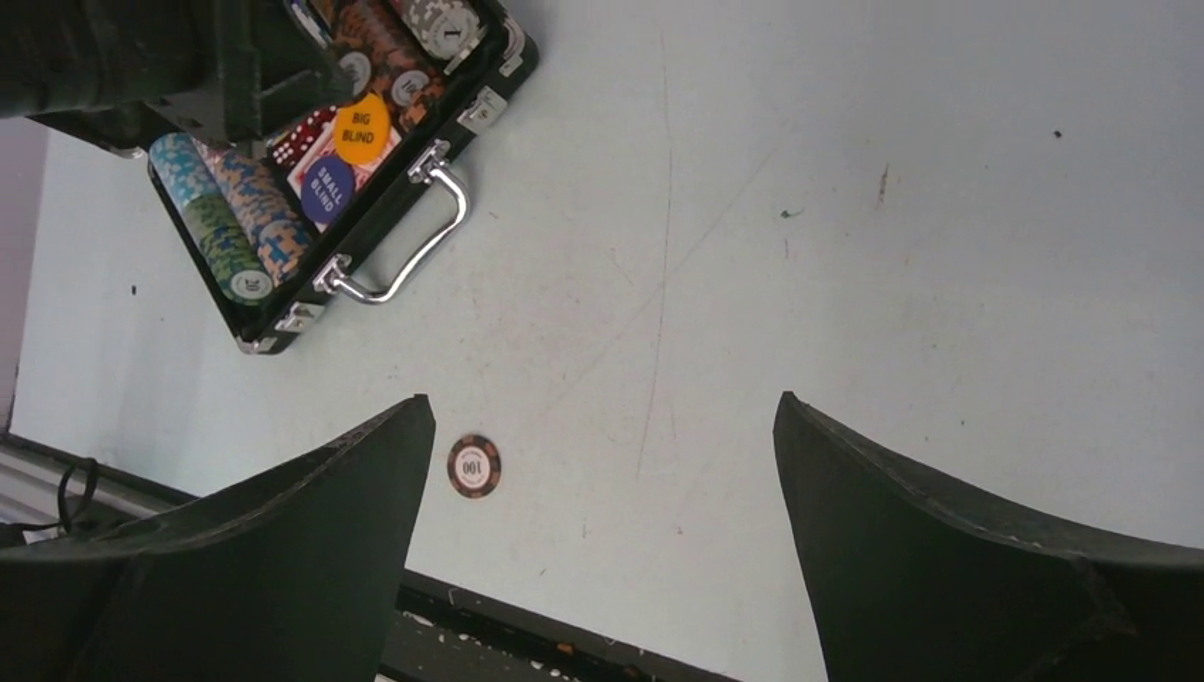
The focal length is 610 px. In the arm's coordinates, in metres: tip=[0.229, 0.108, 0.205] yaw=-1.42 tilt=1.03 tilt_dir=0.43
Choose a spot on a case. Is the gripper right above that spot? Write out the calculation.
Case: at (487, 77)
Where the gripper would land: (753, 398)
Offset right in the picture ≈ -0.146 m
Offset up in the picture ≈ 0.190 m
Picture right, in the arm's axes = (cos(yaw), sin(yaw)) = (cos(-1.42), sin(-1.42)) = (0.150, -0.989)
Picture up, in the arm's axes = (-sin(yaw), cos(yaw)) = (0.989, 0.150)
Move = offset right × picture right + offset up × picture up = -0.146 × (0.150, -0.989) + 0.190 × (0.989, 0.150) = (0.166, 0.173) m
Target = tip + move = (0.229, 0.108) + (0.166, 0.173) = (0.395, 0.281) m
Distance to move = √(0.166² + 0.173²) = 0.240 m
Lined up (within 0.02 m)? 0.240 ≥ 0.02, so no
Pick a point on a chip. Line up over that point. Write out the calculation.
Chip: at (474, 461)
Where the gripper would land: (753, 398)
Offset right in the picture ≈ -0.176 m
Offset up in the picture ≈ -0.042 m
Picture right, in the arm's axes = (cos(yaw), sin(yaw)) = (cos(-1.42), sin(-1.42)) = (0.150, -0.989)
Picture up, in the arm's axes = (-sin(yaw), cos(yaw)) = (0.989, 0.150)
Move = offset right × picture right + offset up × picture up = -0.176 × (0.150, -0.989) + (-0.042) × (0.989, 0.150) = (-0.068, 0.168) m
Target = tip + move = (0.229, 0.108) + (-0.068, 0.168) = (0.161, 0.276) m
Distance to move = √((-0.068)² + 0.168²) = 0.181 m
Lined up already (within 0.02 m)? 0.181 ≥ 0.02, so no
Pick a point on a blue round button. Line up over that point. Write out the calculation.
Blue round button: at (328, 191)
Where the gripper would land: (753, 398)
Offset right in the picture ≈ -0.277 m
Offset up in the picture ≈ 0.139 m
Picture right, in the arm's axes = (cos(yaw), sin(yaw)) = (cos(-1.42), sin(-1.42)) = (0.150, -0.989)
Picture up, in the arm's axes = (-sin(yaw), cos(yaw)) = (0.989, 0.150)
Move = offset right × picture right + offset up × picture up = -0.277 × (0.150, -0.989) + 0.139 × (0.989, 0.150) = (0.096, 0.295) m
Target = tip + move = (0.229, 0.108) + (0.096, 0.295) = (0.325, 0.403) m
Distance to move = √(0.096² + 0.295²) = 0.310 m
Lined up already (within 0.02 m)? 0.310 ≥ 0.02, so no
